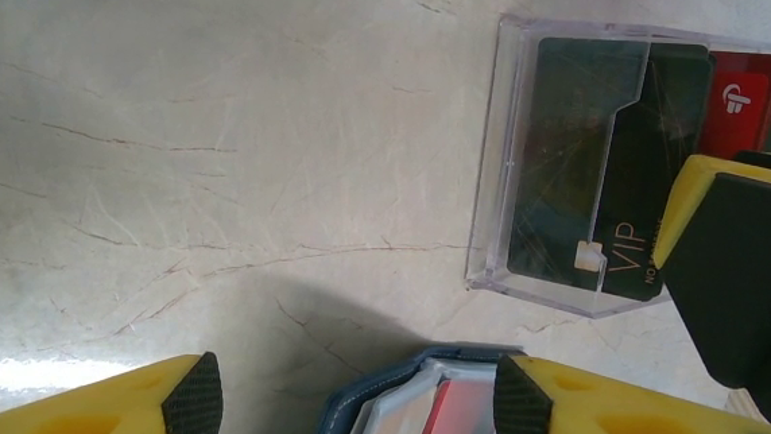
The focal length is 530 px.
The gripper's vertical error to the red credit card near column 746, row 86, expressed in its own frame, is 2 cm up.
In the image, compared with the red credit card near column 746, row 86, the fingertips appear lower.
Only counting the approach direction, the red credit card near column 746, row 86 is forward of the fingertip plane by 11 cm.
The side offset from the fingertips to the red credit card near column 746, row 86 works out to 14 cm right.
